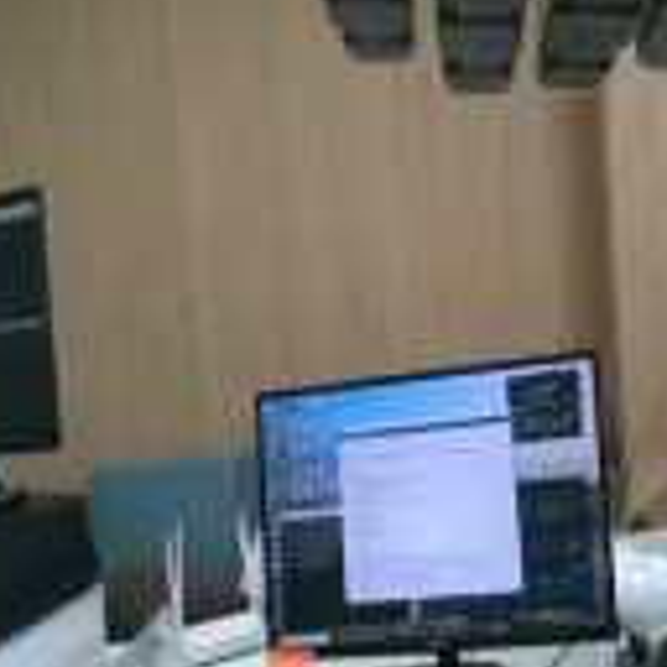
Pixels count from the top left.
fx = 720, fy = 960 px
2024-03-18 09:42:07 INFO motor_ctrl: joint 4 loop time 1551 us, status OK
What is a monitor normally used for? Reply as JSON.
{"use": "displaying images and text from a computer"}

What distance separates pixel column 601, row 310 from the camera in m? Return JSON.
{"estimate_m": 2.64}

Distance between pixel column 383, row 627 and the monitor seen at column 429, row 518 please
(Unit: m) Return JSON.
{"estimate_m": 0.15}

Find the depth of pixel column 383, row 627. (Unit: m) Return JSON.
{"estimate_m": 1.09}

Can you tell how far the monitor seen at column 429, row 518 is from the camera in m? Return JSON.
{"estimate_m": 1.08}

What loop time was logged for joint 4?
The logged loop time for joint 4 was 1551 us.

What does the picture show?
A blurry view of a lit computer monitor with a pale window open on it, in front of a light brown wall, with part of another dark screen at the left and dark gripper fingers at the top.

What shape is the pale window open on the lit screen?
Roughly rectangular

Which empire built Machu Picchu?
The Inca Empire

